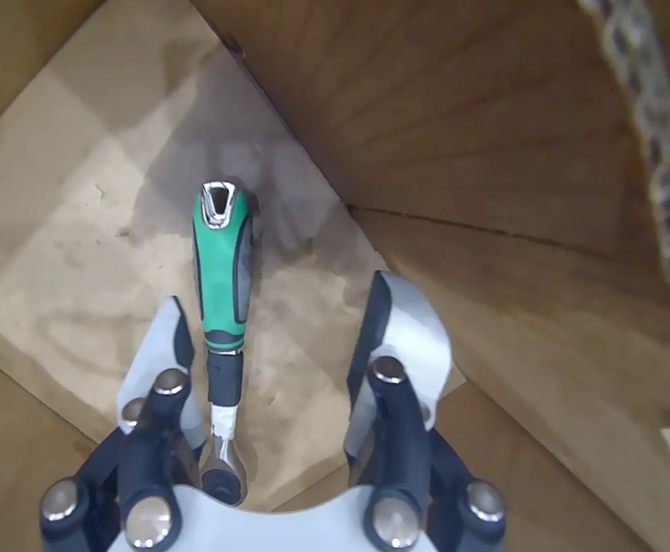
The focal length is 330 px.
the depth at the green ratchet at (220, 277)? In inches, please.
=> It's about 6.0 in away.
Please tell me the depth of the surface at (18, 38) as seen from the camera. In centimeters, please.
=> 10.7 cm.
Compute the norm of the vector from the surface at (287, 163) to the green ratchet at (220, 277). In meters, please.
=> 0.067 m
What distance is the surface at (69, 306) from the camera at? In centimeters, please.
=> It's 16.3 cm away.
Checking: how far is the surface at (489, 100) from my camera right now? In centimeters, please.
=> I'd estimate 4.9 cm.
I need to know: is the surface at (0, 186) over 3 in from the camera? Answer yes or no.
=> yes
